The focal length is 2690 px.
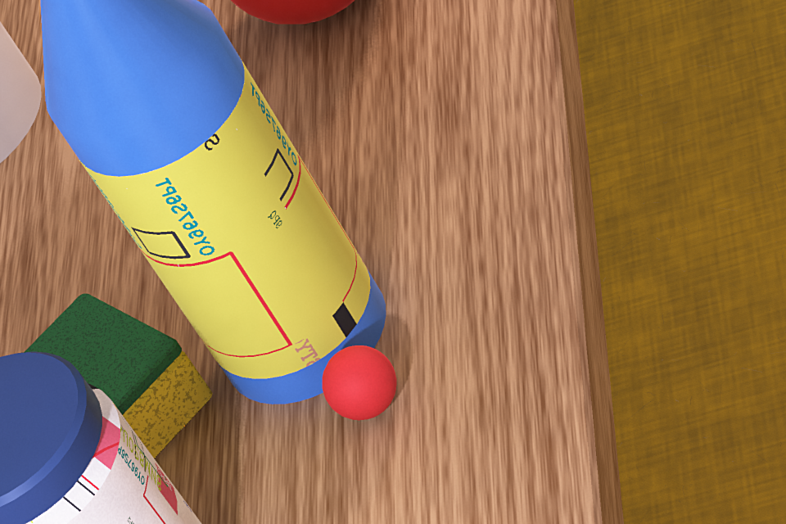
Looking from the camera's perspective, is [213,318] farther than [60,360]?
Yes

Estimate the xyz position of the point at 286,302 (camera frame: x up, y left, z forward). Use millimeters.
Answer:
(-14, 38, 952)

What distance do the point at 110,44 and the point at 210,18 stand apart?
1.67 inches

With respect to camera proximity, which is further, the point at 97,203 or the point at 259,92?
the point at 97,203

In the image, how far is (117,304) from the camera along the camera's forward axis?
3.490 ft

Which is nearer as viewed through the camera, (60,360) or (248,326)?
(60,360)

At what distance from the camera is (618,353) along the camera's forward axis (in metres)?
2.005

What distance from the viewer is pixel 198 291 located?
0.947 meters

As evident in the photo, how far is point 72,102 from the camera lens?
0.894 m

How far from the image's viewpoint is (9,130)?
115.8cm

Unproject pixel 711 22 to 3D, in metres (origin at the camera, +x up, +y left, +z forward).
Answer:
(0.198, -0.263, 2.218)

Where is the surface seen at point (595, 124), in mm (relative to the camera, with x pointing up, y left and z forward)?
(112, -165, 2190)

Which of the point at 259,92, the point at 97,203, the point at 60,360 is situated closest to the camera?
the point at 60,360

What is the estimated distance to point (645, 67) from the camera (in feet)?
7.260

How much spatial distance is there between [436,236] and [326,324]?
0.234 ft

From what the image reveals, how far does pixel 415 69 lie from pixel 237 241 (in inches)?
7.30

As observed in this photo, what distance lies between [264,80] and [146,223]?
21.1 cm

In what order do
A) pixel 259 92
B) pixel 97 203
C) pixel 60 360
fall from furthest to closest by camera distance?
1. pixel 97 203
2. pixel 259 92
3. pixel 60 360

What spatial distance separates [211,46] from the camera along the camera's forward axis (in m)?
0.899

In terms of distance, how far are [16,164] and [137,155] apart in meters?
0.267

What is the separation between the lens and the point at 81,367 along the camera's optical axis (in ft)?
3.262

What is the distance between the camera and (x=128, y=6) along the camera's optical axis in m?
0.882

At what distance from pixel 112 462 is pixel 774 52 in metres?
1.381
